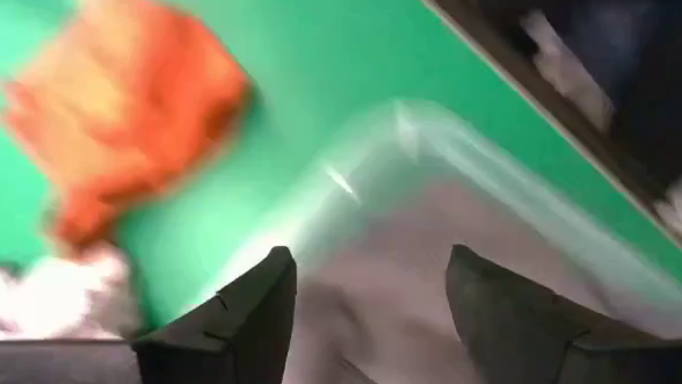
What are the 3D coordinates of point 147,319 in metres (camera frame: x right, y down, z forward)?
(-0.166, 0.110, 0.316)

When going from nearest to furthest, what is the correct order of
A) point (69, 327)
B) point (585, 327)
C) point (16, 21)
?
point (585, 327) < point (69, 327) < point (16, 21)

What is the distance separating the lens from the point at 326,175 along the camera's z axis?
0.319 meters

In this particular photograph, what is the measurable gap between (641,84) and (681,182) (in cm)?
8.3

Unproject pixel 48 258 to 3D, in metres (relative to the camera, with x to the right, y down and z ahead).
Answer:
(-0.267, 0.060, 0.334)

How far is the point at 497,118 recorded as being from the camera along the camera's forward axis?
1.011ft

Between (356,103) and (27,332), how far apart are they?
1.064ft

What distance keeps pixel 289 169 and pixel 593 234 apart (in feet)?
0.802

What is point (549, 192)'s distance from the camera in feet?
0.967

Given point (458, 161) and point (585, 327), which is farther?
point (458, 161)

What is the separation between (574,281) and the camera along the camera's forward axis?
0.278m

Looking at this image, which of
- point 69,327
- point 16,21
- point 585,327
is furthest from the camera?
point 16,21

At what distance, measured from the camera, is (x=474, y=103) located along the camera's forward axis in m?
0.313

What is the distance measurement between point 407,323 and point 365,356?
0.136 ft

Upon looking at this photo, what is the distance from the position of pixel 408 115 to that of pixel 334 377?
8.64 inches

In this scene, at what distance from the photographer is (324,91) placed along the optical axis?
33.2cm

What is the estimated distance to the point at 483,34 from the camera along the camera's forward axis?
0.322 meters

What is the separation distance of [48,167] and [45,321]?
0.477 feet

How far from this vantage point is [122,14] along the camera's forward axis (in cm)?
34.4

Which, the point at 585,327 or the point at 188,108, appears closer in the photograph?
the point at 585,327

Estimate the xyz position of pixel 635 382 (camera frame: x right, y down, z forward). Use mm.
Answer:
(36, 23, 46)

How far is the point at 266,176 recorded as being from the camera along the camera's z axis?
325 mm
